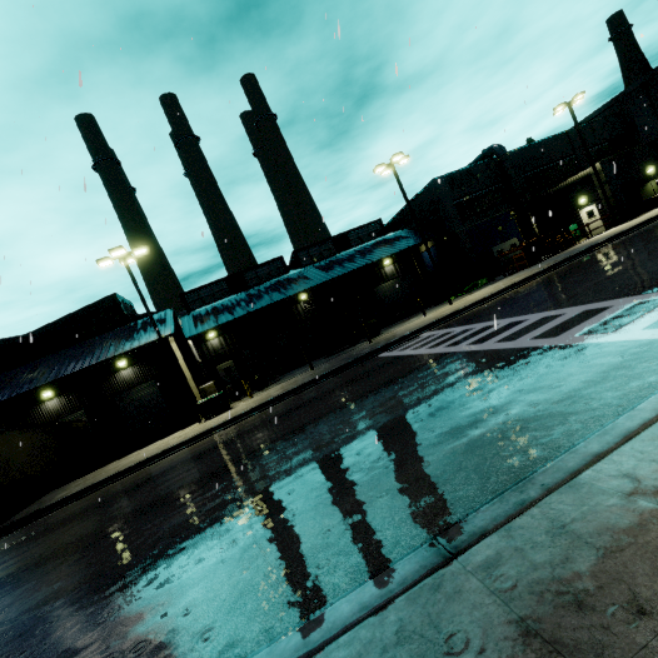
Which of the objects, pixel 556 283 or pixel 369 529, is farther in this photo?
pixel 556 283

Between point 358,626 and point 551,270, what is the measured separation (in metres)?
23.0

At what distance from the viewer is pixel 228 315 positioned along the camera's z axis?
32759mm

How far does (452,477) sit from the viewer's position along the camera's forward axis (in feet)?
15.5

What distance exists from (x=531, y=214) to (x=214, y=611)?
129 feet

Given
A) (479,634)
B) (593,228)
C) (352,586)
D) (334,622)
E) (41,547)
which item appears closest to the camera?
(479,634)

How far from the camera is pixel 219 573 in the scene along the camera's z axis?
16.3ft

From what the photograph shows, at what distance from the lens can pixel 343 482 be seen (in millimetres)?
6033

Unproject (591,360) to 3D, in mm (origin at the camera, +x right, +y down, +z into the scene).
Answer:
(4312, 532, 6361)

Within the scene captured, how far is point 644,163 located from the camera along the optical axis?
3031cm

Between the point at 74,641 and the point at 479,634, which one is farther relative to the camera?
the point at 74,641

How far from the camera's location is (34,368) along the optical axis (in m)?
26.8

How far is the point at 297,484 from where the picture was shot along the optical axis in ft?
22.4

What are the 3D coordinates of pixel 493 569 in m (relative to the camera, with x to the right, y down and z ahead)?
(1.14, 1.67, 2.68)

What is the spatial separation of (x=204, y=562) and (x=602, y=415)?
17.9ft

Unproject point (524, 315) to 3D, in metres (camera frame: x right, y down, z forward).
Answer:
(6.33, -0.40, 12.61)

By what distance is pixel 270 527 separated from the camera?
5.62m

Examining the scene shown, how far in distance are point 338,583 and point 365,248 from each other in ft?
123

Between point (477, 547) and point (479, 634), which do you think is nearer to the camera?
point (479, 634)

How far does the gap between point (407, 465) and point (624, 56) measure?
8400 centimetres

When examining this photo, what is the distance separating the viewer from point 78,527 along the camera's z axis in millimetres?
11132

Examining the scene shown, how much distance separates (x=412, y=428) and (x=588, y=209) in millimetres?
33279

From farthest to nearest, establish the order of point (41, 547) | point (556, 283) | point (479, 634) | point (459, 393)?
point (556, 283) > point (41, 547) > point (459, 393) > point (479, 634)
